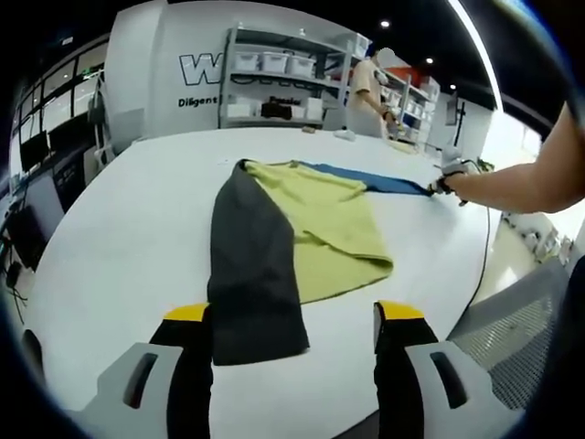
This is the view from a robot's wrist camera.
How far is point (154, 102) from me, looking through this camera?
~1.61 m.
What's the length of the vector from point (218, 149) to point (229, 329)?
~0.60 m.
In this picture, how far from the camera is point (423, 231)?
~0.33 m.
Point (218, 149) is it farther from camera than point (370, 130)? Answer yes or no.
No.
Let me know whether point (265, 78) is farther from the camera than 1 m. Answer yes or no.
Yes.
